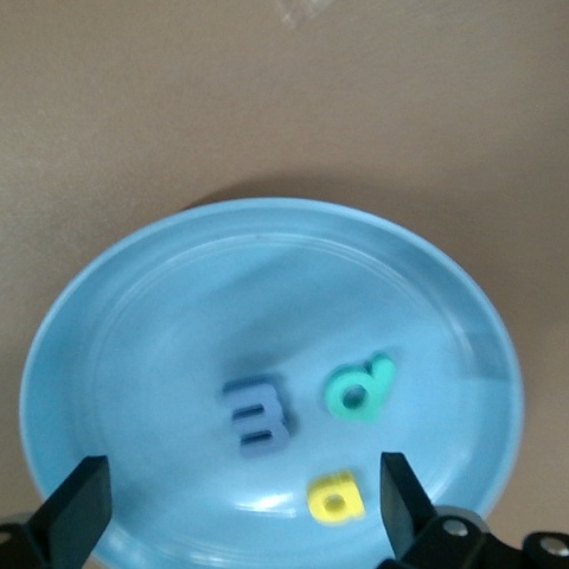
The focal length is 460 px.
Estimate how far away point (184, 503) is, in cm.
21.7
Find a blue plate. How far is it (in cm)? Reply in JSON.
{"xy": [285, 291], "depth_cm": 18.3}
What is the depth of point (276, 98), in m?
0.162
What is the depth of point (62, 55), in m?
0.155
